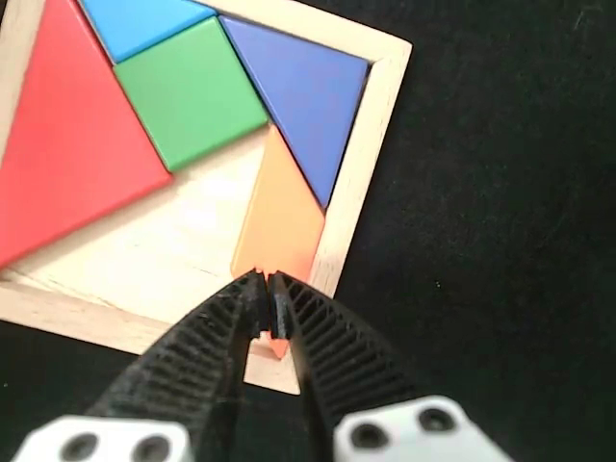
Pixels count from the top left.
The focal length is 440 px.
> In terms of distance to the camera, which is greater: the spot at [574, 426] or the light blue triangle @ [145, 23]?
The spot at [574, 426].
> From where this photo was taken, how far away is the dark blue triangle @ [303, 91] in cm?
14.1 cm.
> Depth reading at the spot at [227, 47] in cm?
13.8 cm.
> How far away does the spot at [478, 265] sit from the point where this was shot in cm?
15.6 cm.
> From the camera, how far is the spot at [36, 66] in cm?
13.7 cm.
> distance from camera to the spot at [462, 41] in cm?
14.9 cm.
